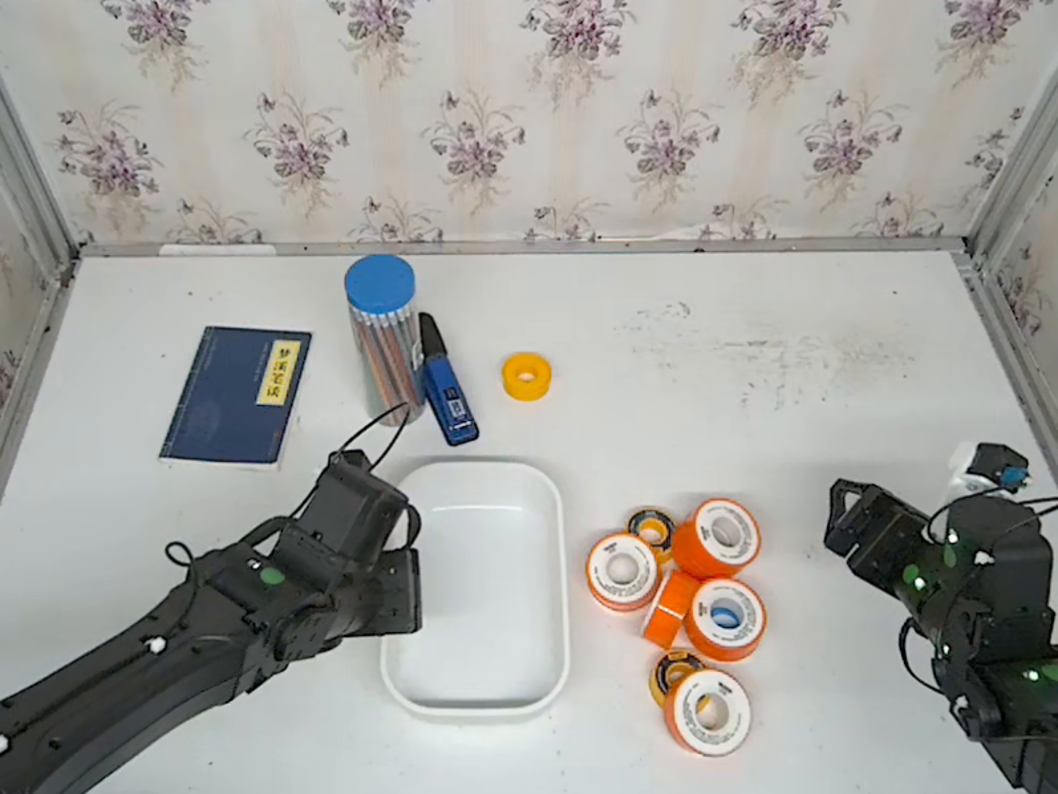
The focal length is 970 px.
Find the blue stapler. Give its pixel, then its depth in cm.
(452, 409), 103.0 cm
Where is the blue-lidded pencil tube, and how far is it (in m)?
(382, 288), 0.936 m
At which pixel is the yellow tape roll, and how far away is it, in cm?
(526, 377), 110.0 cm
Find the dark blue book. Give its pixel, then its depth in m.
(243, 384), 1.087 m
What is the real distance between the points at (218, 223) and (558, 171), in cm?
43.9
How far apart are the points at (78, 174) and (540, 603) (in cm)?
75.4
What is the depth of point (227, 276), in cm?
125.7
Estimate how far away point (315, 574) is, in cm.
65.2
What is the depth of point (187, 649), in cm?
54.2
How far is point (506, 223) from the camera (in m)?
1.254
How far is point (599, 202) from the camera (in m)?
1.239
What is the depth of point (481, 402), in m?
1.085
